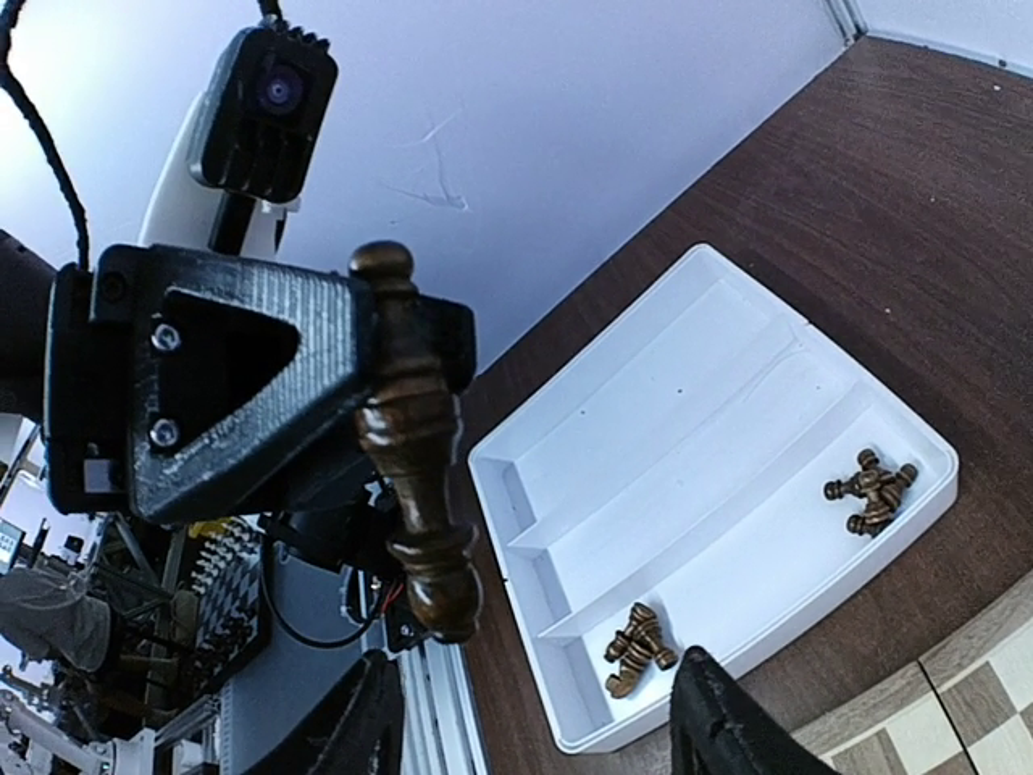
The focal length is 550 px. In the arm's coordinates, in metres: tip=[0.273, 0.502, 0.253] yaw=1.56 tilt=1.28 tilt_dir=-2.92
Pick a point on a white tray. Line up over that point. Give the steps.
White tray: pixel (657, 477)
Spot straight below the gripper: (533, 677)
Offset right in the picture ≈ -0.061 m (measured in the arm's xy plane; from this camera angle, the point appears right of the landing spot)
Offset up in the picture ≈ 0.191 m
Picture right, in the arm's axes = (cos(yaw), sin(yaw)) = (cos(1.56), sin(1.56)) = (0.011, 1.000)
Picture up, in the arm's axes = (-sin(yaw), cos(yaw)) = (-1.000, 0.011)
Move = offset right × picture right + offset up × picture up = -0.061 × (0.011, 1.000) + 0.191 × (-1.000, 0.011) = (-0.192, -0.059) m
Goal = tip + move = (0.273, 0.502) + (-0.192, -0.059) = (0.081, 0.443) m
Distance to move = √((-0.192)² + (-0.059)²) = 0.201 m
Already lined up (within 0.02 m)? 0.201 ≥ 0.02, so no
